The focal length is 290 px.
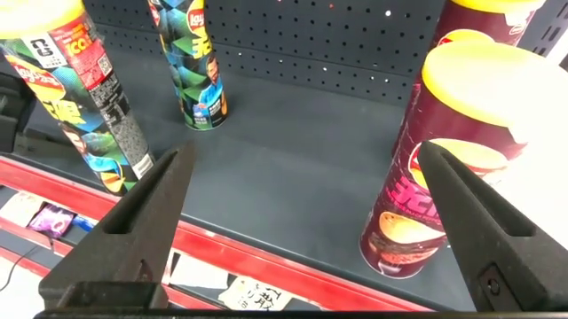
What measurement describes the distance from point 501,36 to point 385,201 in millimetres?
158

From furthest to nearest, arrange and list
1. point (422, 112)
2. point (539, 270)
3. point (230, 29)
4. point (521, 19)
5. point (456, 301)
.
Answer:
point (230, 29) → point (456, 301) → point (521, 19) → point (422, 112) → point (539, 270)

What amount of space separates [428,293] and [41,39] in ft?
1.19

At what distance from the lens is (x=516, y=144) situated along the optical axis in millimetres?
128

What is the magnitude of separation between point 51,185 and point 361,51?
45.0 cm

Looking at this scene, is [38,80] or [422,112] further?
[38,80]

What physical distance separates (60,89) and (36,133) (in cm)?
26.7

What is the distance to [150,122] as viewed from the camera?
431 mm

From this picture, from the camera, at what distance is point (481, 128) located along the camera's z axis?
0.13 metres

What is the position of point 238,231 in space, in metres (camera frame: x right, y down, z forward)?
(-0.045, 0.075, 0.305)

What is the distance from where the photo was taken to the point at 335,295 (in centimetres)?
27.8

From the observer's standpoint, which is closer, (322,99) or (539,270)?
(539,270)

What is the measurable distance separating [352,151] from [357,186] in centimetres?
5.9

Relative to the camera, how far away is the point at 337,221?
314 millimetres

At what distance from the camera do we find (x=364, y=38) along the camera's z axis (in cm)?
40.2

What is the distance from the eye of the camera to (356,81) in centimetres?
45.4

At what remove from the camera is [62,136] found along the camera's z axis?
416 millimetres

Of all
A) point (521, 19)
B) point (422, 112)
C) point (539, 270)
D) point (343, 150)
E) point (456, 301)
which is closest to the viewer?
point (539, 270)

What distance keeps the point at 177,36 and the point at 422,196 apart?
11.00 inches

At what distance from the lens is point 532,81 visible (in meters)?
0.13

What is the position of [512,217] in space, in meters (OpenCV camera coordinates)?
(0.065, 0.016, 0.082)

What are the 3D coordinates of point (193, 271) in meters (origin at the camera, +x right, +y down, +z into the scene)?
(-0.204, 0.258, 0.672)

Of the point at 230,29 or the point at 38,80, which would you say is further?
the point at 230,29
